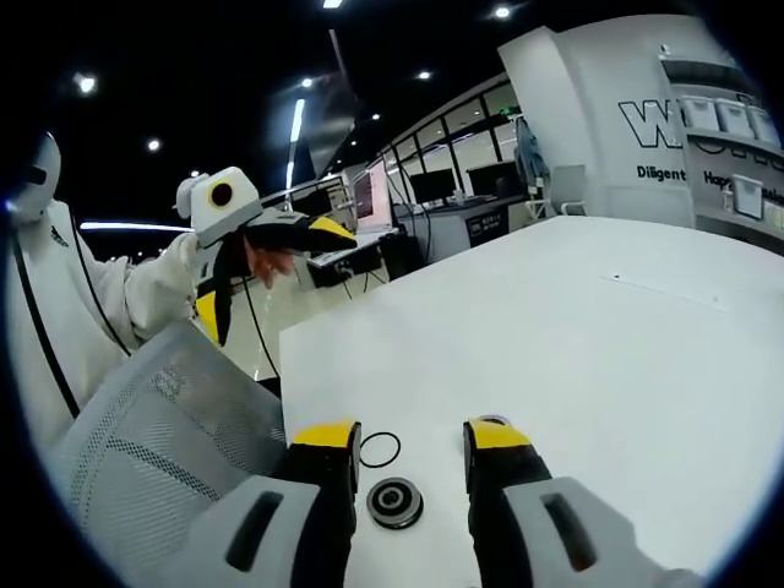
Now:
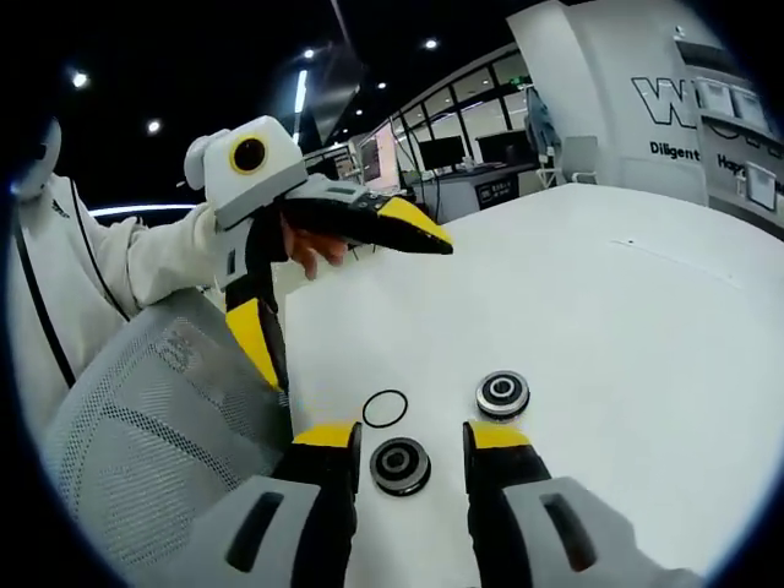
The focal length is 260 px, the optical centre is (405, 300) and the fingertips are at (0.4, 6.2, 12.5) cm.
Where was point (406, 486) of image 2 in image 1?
[401, 520]
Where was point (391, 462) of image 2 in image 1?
[386, 500]
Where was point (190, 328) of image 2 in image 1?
[189, 363]
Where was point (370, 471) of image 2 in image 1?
[367, 508]
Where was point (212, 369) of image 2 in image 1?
[206, 401]
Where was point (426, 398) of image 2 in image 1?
[417, 437]
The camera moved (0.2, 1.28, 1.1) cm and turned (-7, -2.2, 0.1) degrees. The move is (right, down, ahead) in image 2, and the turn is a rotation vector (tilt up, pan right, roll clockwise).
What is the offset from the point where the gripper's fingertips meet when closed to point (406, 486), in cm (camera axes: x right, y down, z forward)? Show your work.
Match in image 1: (401, 520)
Lens distortion: too large to triangulate
Depth ≈ 13.6 cm
Right of the camera ≈ 0.1 cm
Down from the camera ≈ 12.0 cm
Offset = (right, down, depth) − fingertips = (0.1, 12.0, 13.6) − (0.4, 6.2, 12.5) = (-0.3, 5.8, 1.1) cm
Would the fingertips close on that exact spot? no
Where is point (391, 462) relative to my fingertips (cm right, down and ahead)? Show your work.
Match in image 1: (386, 500)
Lens distortion: too large to triangulate
Depth ≈ 15.3 cm
Right of the camera ≈ -1.0 cm
Down from the camera ≈ 11.1 cm
Offset = (right, down, depth) − fingertips = (-1.0, 11.1, 15.3) − (0.4, 6.2, 12.5) = (-1.4, 4.9, 2.8) cm
Would the fingertips close on that exact spot? no
